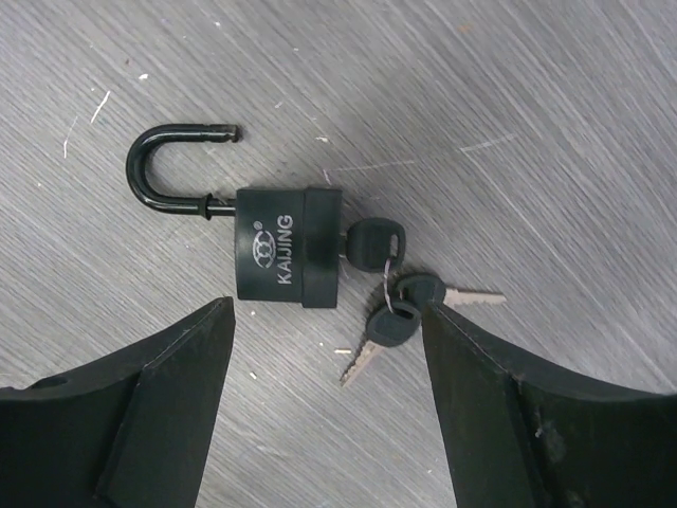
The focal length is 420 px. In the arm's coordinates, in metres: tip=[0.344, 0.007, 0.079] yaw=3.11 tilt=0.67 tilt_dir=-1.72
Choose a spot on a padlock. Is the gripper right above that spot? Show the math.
Padlock: at (288, 230)
Going straight down, the gripper lands at: (319, 280)
Gap right in the image ≈ -0.014 m
Gap up in the image ≈ 0.023 m
Image right, in the arm's axes = (cos(yaw), sin(yaw)) = (cos(3.11), sin(3.11)) = (-1.000, 0.032)
Image up, in the arm's axes = (-sin(yaw), cos(yaw)) = (-0.032, -1.000)
Move = gap right * image right + gap up * image up = -0.014 * (-1.000, 0.032) + 0.023 * (-0.032, -1.000) = (0.013, -0.023) m
Goal = tip + move = (0.344, 0.007) + (0.013, -0.023) = (0.357, -0.016) m
Distance to move = sqrt(0.013^2 + (-0.023)^2) = 0.026 m
Lined up (within 0.02 m)? 0.026 >= 0.02, so no
